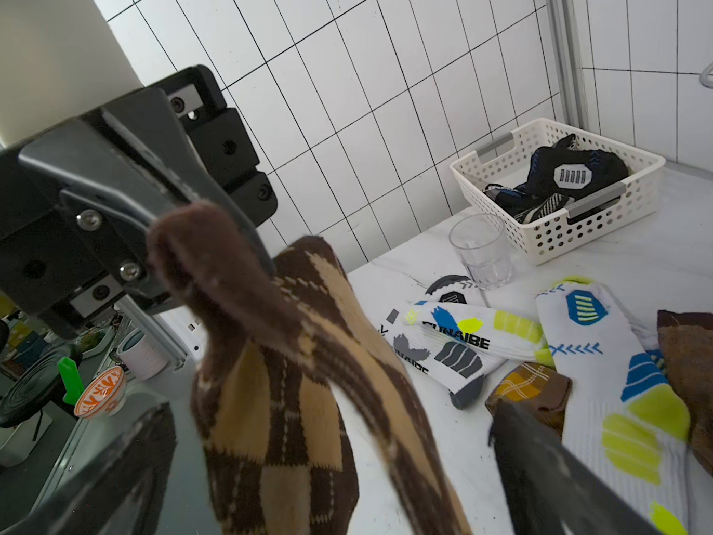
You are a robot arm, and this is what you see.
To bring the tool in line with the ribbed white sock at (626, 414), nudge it right.
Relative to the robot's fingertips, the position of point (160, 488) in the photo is lower.
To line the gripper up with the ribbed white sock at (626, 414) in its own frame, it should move 290 mm to the right and 220 mm down.
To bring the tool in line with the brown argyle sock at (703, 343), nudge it right.
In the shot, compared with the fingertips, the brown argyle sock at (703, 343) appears higher.
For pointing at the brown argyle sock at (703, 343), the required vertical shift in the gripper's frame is down.
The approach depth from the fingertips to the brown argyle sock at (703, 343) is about 196 mm.
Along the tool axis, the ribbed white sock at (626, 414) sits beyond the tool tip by 168 mm.
